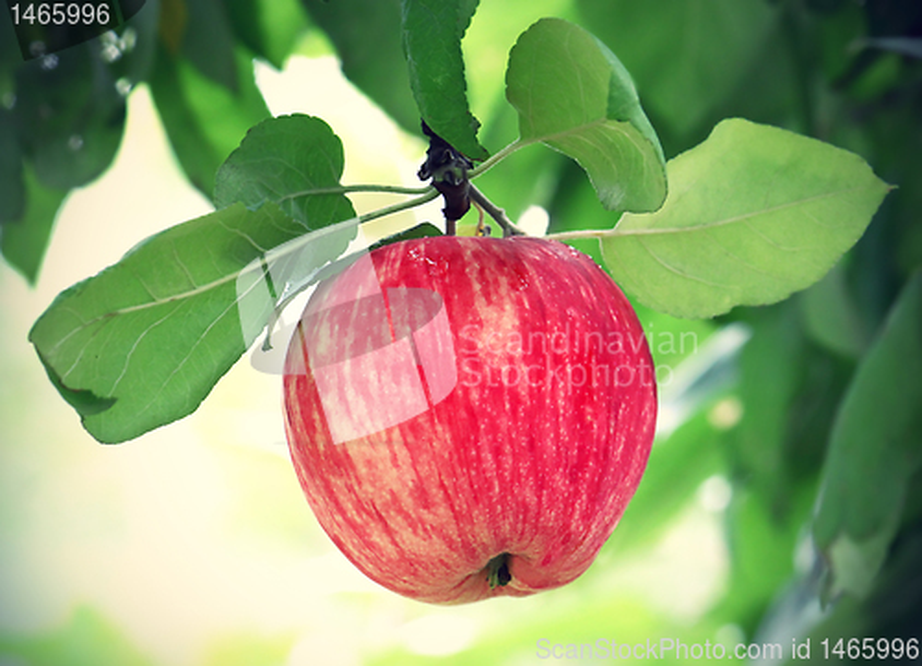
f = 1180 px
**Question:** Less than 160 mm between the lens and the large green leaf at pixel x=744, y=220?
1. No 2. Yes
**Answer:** 1

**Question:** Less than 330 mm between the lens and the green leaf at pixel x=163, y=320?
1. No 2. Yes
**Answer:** 2

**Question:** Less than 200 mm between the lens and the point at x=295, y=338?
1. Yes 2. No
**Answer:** 2

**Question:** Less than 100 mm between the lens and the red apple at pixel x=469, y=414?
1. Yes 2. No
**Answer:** 2

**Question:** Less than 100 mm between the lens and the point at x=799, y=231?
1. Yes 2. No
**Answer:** 2

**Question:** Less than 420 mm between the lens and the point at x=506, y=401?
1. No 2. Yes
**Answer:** 2

